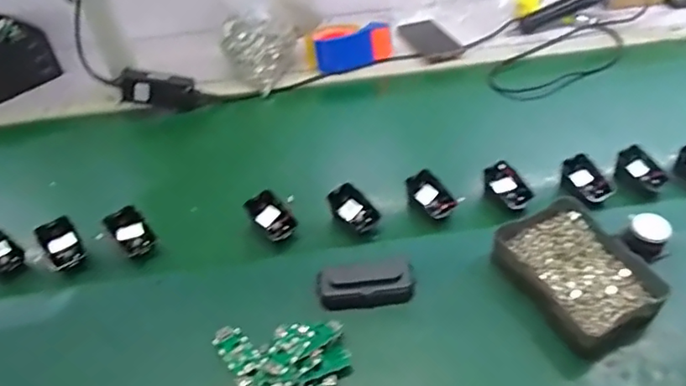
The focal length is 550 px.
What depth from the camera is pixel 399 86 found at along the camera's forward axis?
38.97 inches

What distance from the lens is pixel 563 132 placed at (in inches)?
36.98

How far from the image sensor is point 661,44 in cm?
100.3

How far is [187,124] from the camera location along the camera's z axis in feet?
3.106

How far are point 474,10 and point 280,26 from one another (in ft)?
1.426

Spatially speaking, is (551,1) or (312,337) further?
(551,1)

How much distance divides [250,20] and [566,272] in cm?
67.7

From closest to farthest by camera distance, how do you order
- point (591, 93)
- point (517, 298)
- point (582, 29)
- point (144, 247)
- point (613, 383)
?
point (613, 383) < point (517, 298) < point (144, 247) < point (591, 93) < point (582, 29)

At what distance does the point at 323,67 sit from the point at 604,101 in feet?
1.668

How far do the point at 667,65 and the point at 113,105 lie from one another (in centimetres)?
98.6

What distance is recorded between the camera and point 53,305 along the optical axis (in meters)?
0.694

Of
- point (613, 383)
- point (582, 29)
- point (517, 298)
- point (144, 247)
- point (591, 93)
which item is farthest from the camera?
point (582, 29)

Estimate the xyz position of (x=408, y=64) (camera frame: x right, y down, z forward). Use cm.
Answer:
(12.0, -23.5, 100.3)

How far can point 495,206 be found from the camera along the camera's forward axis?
0.735m

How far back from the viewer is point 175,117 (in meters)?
0.944

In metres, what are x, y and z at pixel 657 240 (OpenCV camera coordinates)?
(0.359, 0.054, 0.614)

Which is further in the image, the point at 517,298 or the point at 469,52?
the point at 469,52

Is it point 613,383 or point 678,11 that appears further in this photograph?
point 678,11

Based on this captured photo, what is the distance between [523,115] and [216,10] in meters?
0.707

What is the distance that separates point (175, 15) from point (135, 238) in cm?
66.7

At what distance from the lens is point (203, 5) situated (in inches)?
48.63

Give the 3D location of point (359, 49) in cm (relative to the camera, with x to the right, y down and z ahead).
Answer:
(3.2, -26.0, 100.2)

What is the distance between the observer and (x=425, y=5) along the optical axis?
1.159 metres
